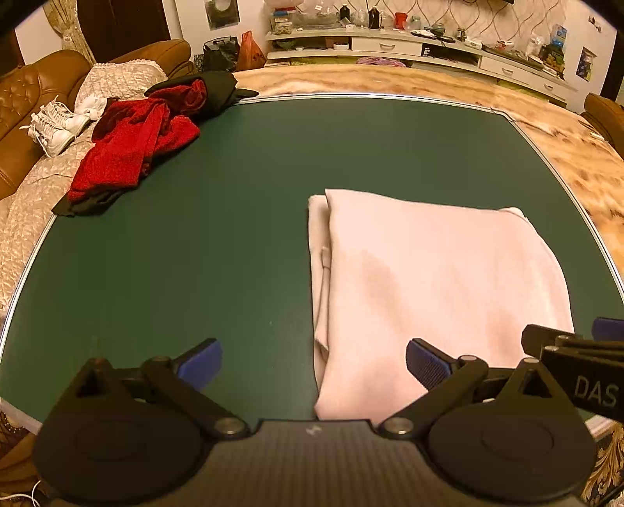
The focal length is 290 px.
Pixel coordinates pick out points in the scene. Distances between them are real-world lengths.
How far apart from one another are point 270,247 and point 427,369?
0.20m

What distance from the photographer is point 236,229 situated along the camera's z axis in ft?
0.94

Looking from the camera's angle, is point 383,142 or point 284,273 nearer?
point 284,273

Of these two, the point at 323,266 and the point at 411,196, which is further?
the point at 411,196

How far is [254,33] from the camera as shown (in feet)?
4.99

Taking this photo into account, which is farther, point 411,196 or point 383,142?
point 383,142

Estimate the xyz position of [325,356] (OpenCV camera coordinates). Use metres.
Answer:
(0.008, 0.063, 0.201)

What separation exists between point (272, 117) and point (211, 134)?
0.336ft

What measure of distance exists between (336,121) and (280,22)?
1.73m

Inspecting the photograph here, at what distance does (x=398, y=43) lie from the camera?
1.41m

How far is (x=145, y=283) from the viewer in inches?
10.09

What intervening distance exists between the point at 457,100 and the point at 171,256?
2.032 feet

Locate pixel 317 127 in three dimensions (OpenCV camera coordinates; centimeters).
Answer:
(0.4, -21.0, 39.5)

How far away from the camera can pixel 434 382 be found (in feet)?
0.34

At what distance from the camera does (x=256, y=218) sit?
0.29 meters

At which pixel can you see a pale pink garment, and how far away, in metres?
[429, 273], 0.218 metres

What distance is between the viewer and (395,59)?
1501 mm

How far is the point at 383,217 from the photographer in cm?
24.6
